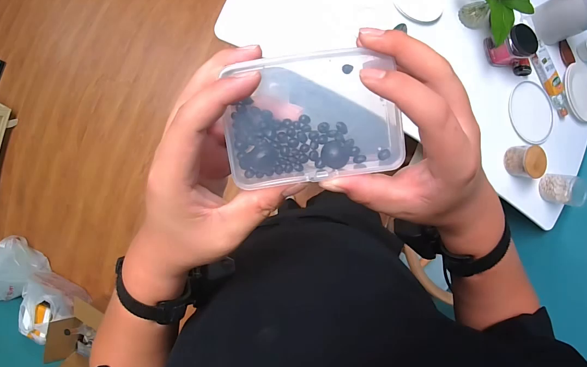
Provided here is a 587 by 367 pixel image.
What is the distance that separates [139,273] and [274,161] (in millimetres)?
142

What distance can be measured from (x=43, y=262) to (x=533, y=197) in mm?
2317

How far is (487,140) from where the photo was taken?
2.676 feet

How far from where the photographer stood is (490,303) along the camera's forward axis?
0.280 meters

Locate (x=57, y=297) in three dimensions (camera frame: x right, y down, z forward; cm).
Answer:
(-115.4, 52.8, 126.2)

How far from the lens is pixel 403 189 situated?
0.206 meters

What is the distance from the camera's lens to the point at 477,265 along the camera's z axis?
0.877 feet

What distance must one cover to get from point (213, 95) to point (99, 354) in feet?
1.012

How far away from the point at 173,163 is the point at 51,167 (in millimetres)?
1862

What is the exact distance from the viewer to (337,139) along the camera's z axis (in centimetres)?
20.9

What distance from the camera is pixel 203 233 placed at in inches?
8.01

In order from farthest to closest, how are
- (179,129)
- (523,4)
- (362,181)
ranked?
(523,4), (362,181), (179,129)

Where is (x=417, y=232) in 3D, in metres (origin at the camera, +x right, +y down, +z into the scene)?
(0.118, 0.045, 0.301)

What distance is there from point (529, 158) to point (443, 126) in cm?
79.0

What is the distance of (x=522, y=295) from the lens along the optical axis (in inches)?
11.45

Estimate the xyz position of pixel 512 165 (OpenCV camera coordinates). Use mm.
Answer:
(625, -64, 810)

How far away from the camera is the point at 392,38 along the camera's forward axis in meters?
0.167

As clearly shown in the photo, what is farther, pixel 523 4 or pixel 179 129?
pixel 523 4

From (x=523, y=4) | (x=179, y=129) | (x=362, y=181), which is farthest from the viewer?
(x=523, y=4)

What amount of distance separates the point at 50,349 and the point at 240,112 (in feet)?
5.485

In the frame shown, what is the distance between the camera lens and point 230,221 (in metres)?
0.205
